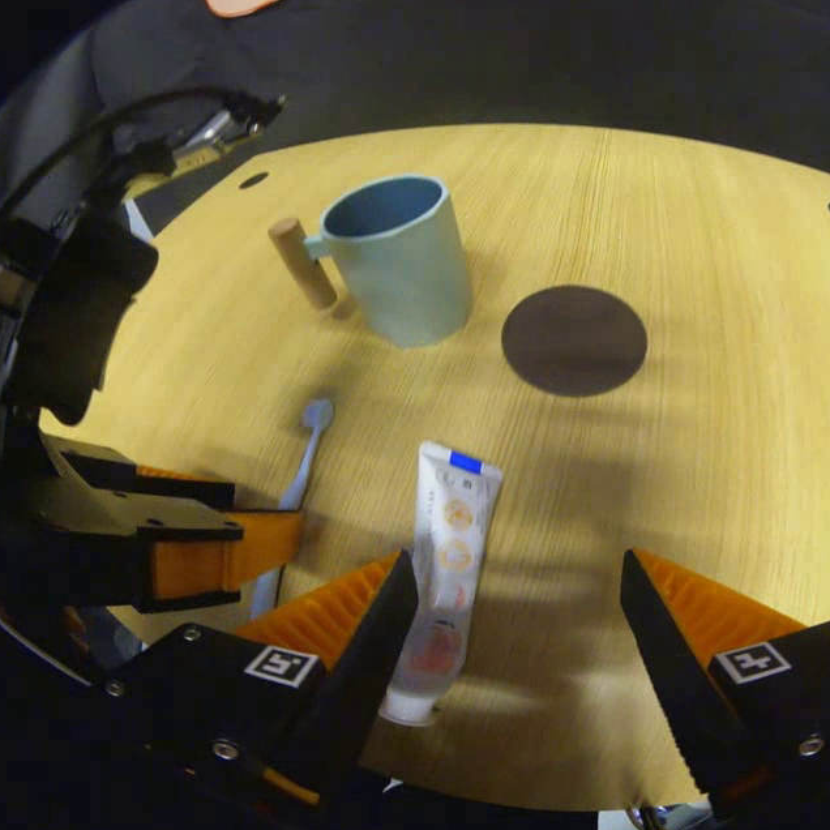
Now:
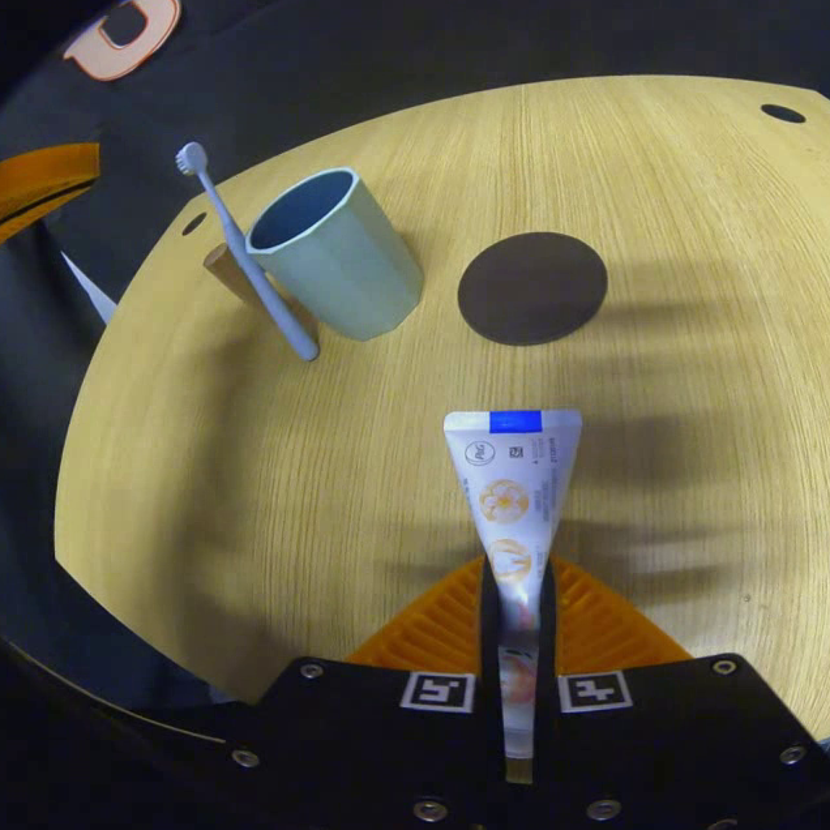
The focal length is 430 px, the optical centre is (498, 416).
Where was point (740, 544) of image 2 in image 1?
hidden
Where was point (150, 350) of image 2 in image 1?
[185, 296]
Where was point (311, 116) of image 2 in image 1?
[395, 114]
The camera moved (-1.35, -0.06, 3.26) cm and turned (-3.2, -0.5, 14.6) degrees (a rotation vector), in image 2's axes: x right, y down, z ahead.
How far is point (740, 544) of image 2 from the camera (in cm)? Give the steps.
Match in image 1: hidden, so can't triangulate
Depth ≈ 16.0 cm
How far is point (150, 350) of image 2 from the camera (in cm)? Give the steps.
Match in image 1: (185, 296)
Lens distortion: too large to triangulate
Depth ≈ 35.3 cm
